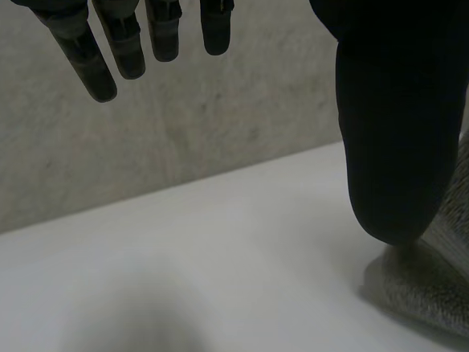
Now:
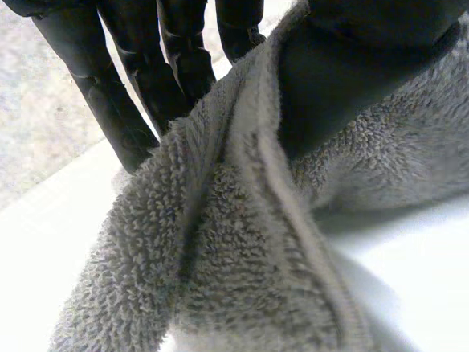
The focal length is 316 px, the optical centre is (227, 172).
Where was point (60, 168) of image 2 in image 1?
[18, 227]
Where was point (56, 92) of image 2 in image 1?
[54, 147]
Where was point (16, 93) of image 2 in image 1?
[9, 134]
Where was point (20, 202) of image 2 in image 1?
out of view
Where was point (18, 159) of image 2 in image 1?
out of view
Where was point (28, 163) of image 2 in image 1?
out of view
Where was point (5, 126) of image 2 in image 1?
out of view
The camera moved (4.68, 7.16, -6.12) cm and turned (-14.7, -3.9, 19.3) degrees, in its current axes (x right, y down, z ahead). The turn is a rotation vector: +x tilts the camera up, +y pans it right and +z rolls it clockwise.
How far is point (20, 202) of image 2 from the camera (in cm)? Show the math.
In image 1: out of view, so can't triangulate
Depth by eye ≈ 59.1 cm
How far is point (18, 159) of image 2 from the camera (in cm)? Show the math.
In image 1: out of view, so can't triangulate
Depth by eye ≈ 61.9 cm
